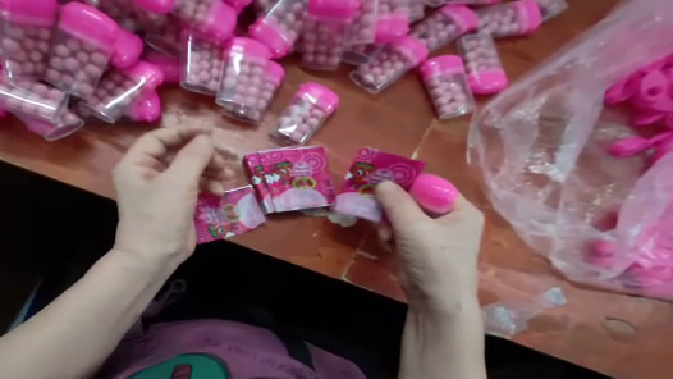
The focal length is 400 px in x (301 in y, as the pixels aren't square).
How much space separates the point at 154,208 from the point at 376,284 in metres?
0.230

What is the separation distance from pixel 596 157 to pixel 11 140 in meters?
0.584

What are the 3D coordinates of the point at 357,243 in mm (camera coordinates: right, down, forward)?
(21, 70, 400)

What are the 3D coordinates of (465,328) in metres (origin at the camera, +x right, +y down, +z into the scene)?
(0.097, 0.136, 0.300)

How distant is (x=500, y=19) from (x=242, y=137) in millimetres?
320

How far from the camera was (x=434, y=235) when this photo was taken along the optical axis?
1.037 ft

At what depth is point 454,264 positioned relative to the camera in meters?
0.310

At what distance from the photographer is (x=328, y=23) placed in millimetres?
427

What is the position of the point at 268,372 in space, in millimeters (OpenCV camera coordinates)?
(-48, 181, 272)

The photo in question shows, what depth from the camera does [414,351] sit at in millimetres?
311

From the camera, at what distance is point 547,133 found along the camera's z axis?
1.618 feet

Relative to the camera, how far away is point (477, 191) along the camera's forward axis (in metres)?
0.453

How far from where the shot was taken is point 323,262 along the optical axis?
1.218ft

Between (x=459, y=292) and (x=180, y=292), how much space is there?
29.4 centimetres

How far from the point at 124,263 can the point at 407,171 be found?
223 mm

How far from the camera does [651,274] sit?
0.460m

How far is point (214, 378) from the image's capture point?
223mm
